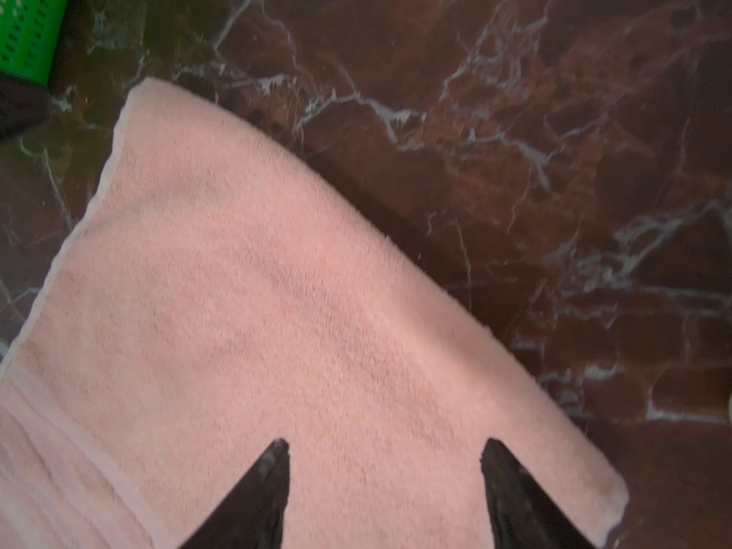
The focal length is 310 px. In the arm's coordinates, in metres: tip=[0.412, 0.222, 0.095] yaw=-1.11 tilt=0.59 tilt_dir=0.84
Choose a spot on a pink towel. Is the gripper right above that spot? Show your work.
Pink towel: pixel (234, 321)
Going straight down, the gripper lands at: (413, 387)
Error right in the image ≈ -0.117 m
Error up in the image ≈ 0.032 m
Image right, in the arm's axes = (cos(yaw), sin(yaw)) = (cos(-1.11), sin(-1.11)) = (0.445, -0.896)
Image up, in the arm's axes = (-sin(yaw), cos(yaw)) = (0.896, 0.445)
Move = error right × image right + error up × image up = -0.117 × (0.445, -0.896) + 0.032 × (0.896, 0.445) = (-0.023, 0.119) m
New position = tip + move = (0.412, 0.222) + (-0.023, 0.119) = (0.389, 0.341) m
Distance to move = √((-0.023)² + 0.119²) = 0.121 m
Lined up (within 0.02 m)? 0.121 ≥ 0.02, so no
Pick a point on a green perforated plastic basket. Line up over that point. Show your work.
Green perforated plastic basket: pixel (20, 52)
Going straight down, the gripper lands at: (413, 387)
Error right in the image ≈ -0.289 m
Error up in the image ≈ 0.218 m
Image right, in the arm's axes = (cos(yaw), sin(yaw)) = (cos(-1.11), sin(-1.11)) = (0.445, -0.896)
Image up, in the arm's axes = (-sin(yaw), cos(yaw)) = (0.896, 0.445)
Move = error right × image right + error up × image up = -0.289 × (0.445, -0.896) + 0.218 × (0.896, 0.445) = (0.067, 0.356) m
New position = tip + move = (0.412, 0.222) + (0.067, 0.356) = (0.479, 0.578) m
Distance to move = √(0.067² + 0.356²) = 0.362 m
Lined up already (within 0.02 m)? 0.362 ≥ 0.02, so no
